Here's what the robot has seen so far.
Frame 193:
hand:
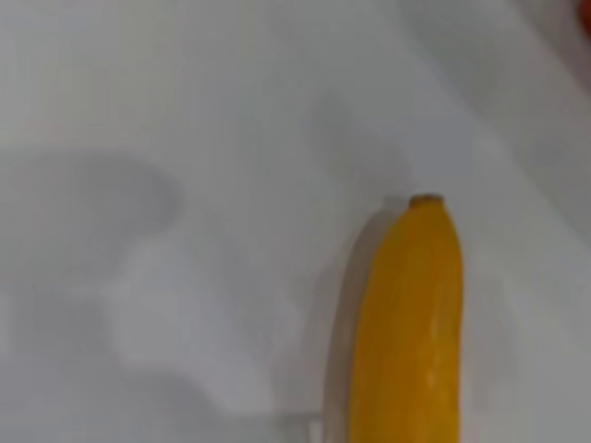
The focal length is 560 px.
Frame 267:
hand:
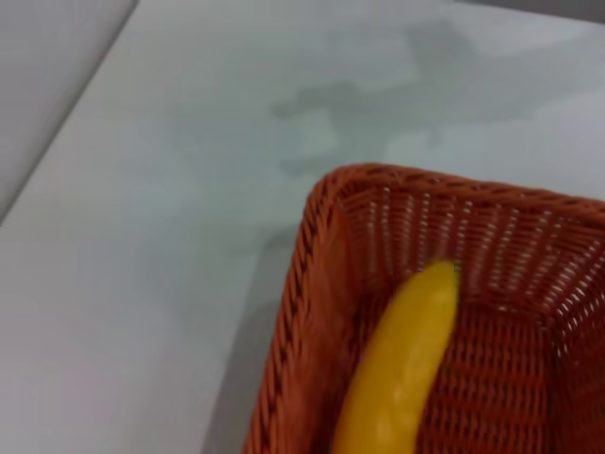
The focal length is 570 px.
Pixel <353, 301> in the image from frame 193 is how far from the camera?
10.5 in
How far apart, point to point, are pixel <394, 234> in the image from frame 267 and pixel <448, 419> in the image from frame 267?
4.8 in
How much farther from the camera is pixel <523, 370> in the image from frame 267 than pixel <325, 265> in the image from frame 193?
4.6 in
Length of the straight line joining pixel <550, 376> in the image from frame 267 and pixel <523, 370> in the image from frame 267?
0.7 in
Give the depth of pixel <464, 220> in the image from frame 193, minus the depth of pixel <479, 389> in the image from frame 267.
-3.0 in
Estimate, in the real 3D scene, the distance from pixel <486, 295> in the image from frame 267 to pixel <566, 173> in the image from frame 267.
5.8 in
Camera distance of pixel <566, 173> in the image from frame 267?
18.9 in
